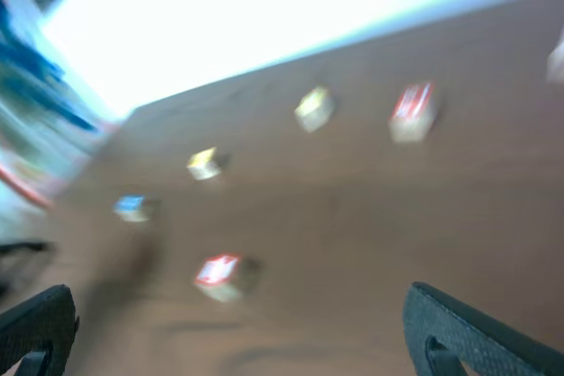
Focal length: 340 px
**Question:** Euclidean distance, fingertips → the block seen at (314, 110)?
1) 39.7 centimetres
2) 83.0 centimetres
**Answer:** 1

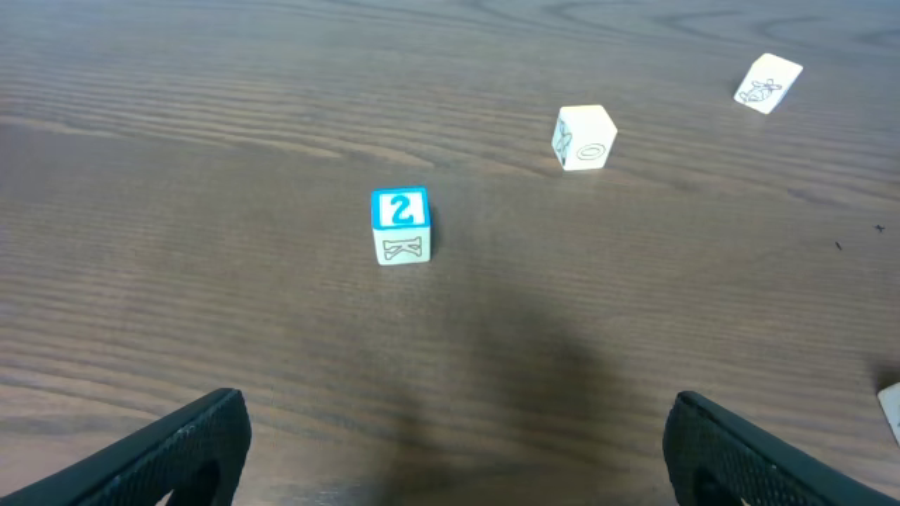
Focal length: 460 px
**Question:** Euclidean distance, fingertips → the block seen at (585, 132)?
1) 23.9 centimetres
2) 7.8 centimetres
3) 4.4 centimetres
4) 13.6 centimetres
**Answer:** 1

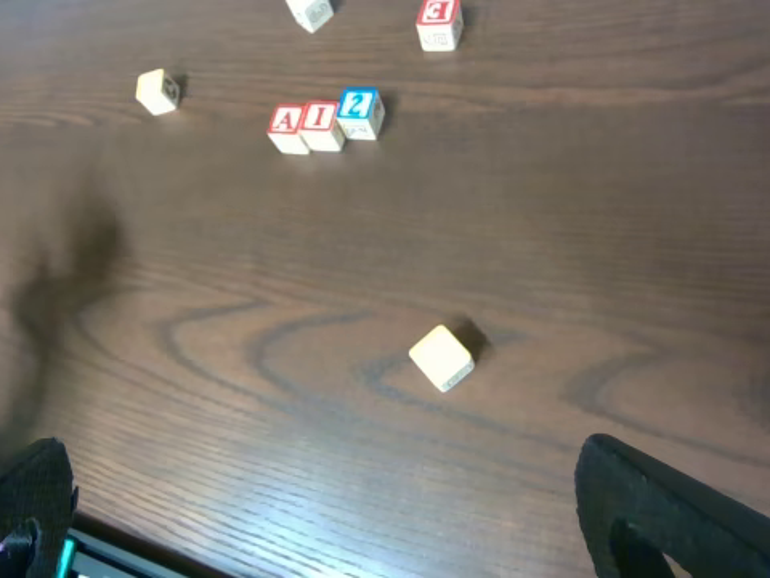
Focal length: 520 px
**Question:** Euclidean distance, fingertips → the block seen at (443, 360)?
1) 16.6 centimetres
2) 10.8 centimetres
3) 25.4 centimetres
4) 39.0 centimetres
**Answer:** 3

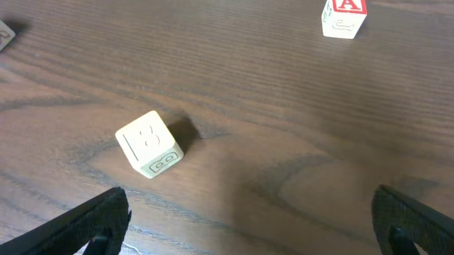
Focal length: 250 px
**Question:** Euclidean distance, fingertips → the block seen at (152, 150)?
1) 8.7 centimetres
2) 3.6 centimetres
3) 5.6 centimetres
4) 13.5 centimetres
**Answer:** 1

